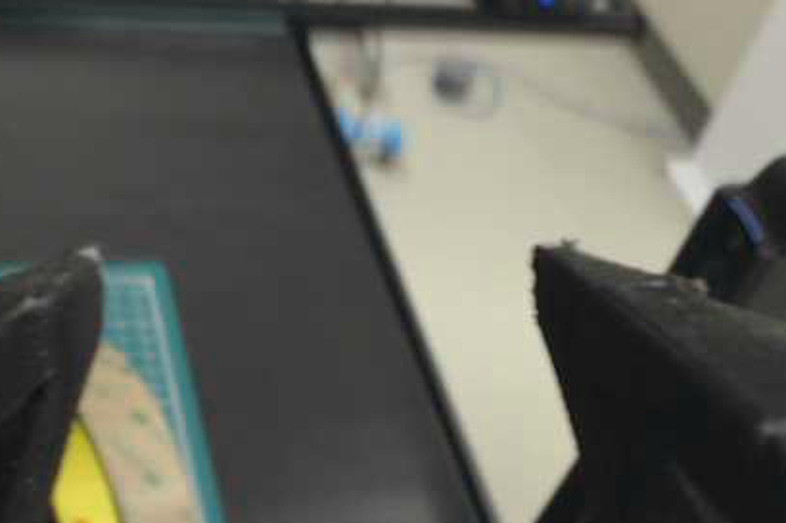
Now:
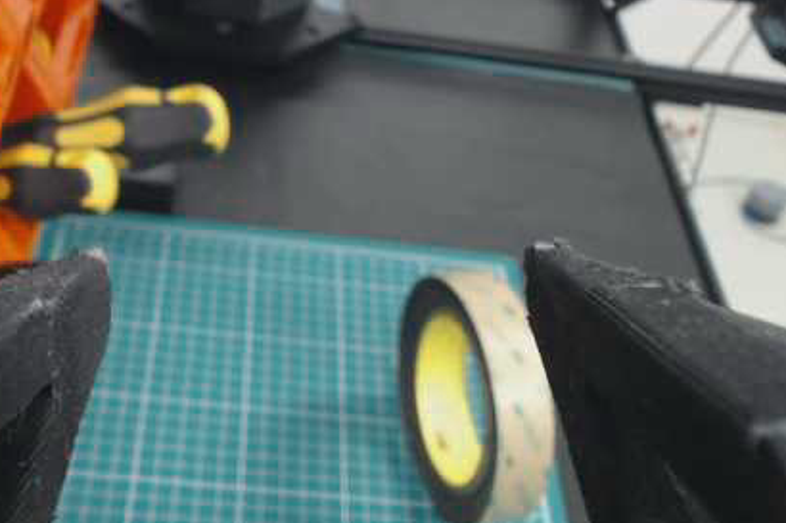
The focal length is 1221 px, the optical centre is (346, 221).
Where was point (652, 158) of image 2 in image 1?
[313, 111]
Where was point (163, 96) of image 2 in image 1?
out of view
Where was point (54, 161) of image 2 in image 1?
out of view
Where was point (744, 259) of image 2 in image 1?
[437, 140]
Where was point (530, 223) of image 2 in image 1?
[179, 212]
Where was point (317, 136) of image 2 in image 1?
out of view
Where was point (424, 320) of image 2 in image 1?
hidden
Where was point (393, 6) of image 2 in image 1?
out of view
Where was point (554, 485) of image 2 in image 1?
out of view
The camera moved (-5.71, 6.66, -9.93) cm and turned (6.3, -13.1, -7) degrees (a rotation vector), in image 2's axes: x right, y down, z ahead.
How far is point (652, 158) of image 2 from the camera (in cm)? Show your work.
In image 1: (313, 111)
Lens distortion: small
Without the rotation = (313, 111) rotated by (-6.3, 13.1, 7) degrees = (600, 259)
Parallax in y = 259 - 158 = 101 px
Pixels from centre = 259 - 221 = 38 px
Depth = (focal length * move down - pixels from centre * move ahead) / parallax = (1221 * 6.66 - 38 * (-9.93)) / 101 = (8131.86 - (-377.34)) / 101 = 8509.2 / 101 = 84.2 cm
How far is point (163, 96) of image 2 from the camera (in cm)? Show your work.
In image 1: out of view, so can't triangulate
Depth by eye: about 48.5 cm
